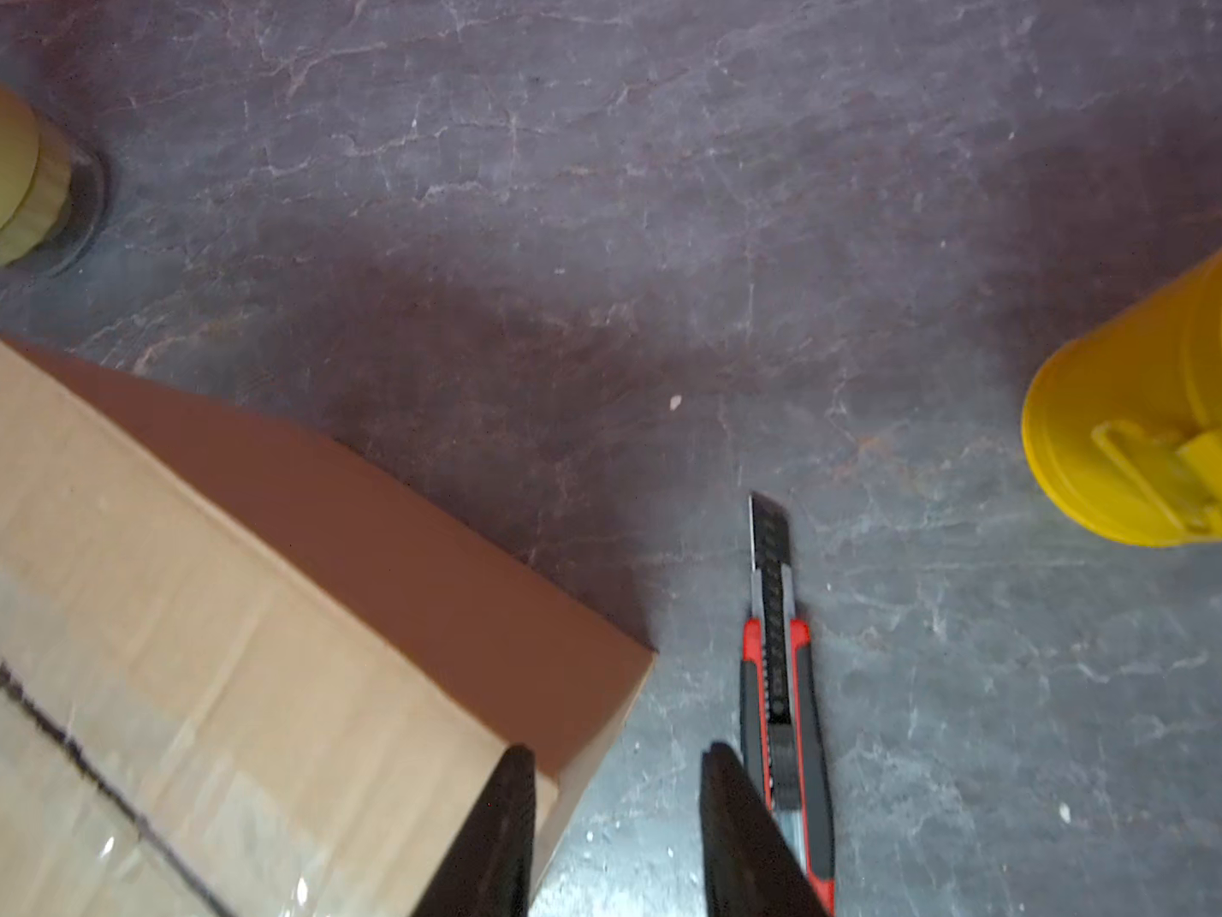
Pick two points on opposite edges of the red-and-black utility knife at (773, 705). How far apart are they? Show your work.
Physical size ≈ 3.3 cm
Endpoints: (740, 710), (816, 701)
Apparent size = √((816 - 740)² + (710 - 701)²) = 77 px
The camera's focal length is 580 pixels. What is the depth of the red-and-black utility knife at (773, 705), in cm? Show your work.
Depth = focal length · physical size / apparent size = 580 · 3.3 / 77 = 24.9 cm
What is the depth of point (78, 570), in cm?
15.8
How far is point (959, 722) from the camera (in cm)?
25.2
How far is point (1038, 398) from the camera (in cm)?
25.7
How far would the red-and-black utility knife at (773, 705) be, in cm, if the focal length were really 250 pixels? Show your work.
Depth = focal length · physical size / apparent size = 250 · 3.3 / 77 = 10.7 cm
